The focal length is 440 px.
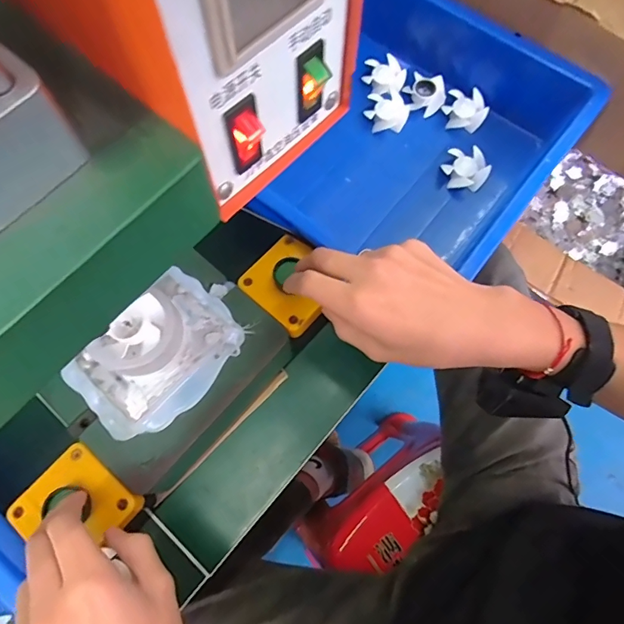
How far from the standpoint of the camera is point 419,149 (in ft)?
1.52

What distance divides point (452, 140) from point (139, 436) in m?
0.42

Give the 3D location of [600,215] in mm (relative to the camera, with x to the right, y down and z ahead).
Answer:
(746, -251, 1131)

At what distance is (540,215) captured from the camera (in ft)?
3.82

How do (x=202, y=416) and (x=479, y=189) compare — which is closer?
(x=202, y=416)

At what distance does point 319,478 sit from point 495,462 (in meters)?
0.36

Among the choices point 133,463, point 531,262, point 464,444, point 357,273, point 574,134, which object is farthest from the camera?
point 531,262

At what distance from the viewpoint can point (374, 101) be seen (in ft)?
1.54

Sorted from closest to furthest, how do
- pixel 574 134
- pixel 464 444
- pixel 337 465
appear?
pixel 574 134
pixel 464 444
pixel 337 465

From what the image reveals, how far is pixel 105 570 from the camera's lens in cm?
24.2

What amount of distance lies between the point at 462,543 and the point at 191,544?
291 mm

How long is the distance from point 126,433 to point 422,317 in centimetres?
22.7

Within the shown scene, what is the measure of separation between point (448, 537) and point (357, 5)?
508 mm

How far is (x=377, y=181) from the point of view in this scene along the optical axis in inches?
18.15

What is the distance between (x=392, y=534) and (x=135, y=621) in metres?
0.46

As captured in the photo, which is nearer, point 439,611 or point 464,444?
point 439,611

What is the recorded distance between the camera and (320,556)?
2.194 ft

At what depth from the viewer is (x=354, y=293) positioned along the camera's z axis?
0.912ft

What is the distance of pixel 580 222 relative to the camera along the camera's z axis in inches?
45.10

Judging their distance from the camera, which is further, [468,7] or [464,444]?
[464,444]

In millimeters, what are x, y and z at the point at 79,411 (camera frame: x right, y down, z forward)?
(-175, 75, 328)

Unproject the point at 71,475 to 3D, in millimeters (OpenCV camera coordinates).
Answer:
(-173, 118, 315)

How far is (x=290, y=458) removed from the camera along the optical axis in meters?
0.38
